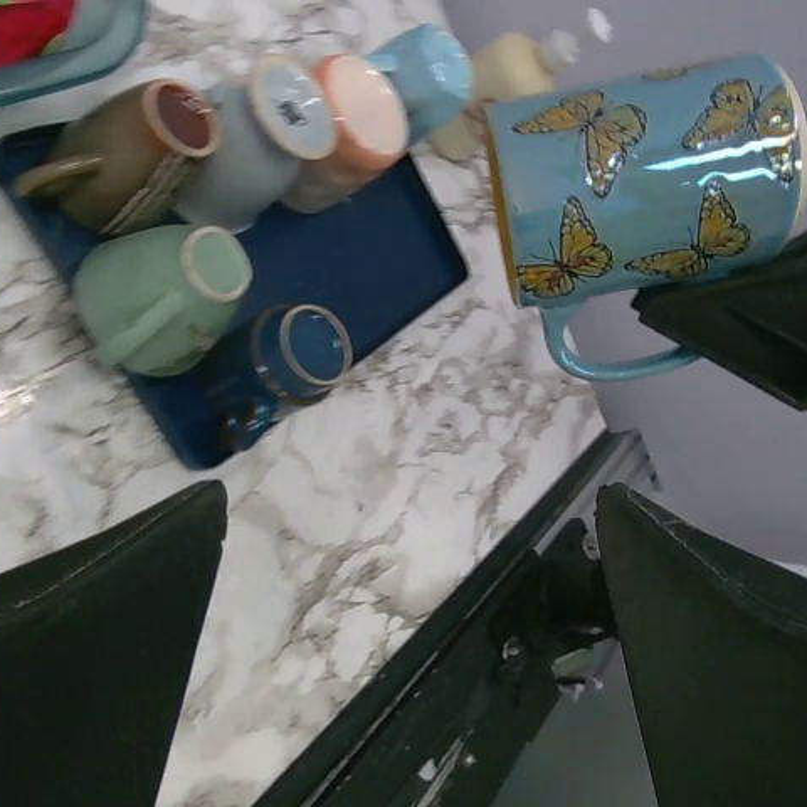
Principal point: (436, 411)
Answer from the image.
What translation, in inches, carries the fingertip point onto the mug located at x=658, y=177? Express it along the camera axes: x right, y down, z forward. (3.5, -4.1, 3.6)
